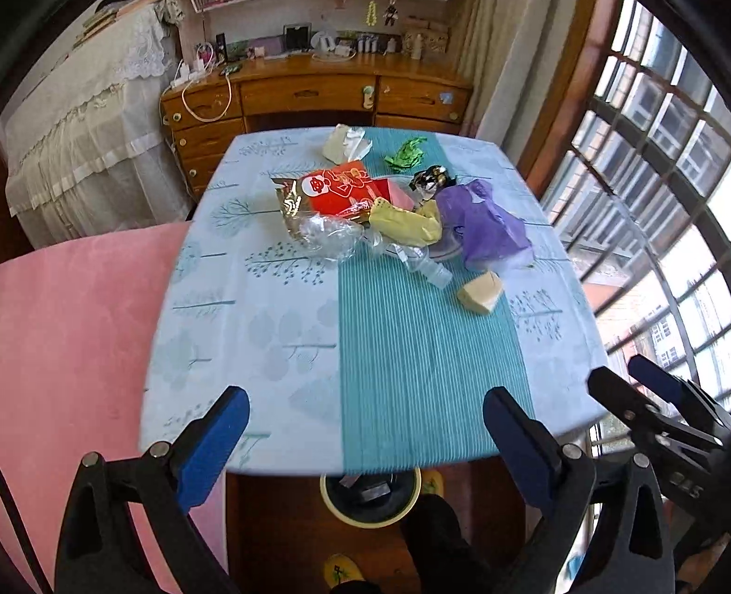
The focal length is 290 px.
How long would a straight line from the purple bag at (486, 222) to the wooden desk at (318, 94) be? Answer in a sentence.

They're about 33.3 in apart.

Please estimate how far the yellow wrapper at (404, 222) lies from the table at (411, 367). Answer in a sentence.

I'd say 7.2 in.

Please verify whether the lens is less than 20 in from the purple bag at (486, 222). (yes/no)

yes

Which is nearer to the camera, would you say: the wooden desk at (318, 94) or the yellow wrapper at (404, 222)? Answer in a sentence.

The yellow wrapper is closer to the camera.

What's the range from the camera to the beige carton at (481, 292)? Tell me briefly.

13.4 in or so.

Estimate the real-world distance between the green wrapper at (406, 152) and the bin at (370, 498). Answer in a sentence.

It comes to 35.8 in.

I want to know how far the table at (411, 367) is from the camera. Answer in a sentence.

I'd say 12.1 in.

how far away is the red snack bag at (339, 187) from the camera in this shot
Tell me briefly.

15.5 in.

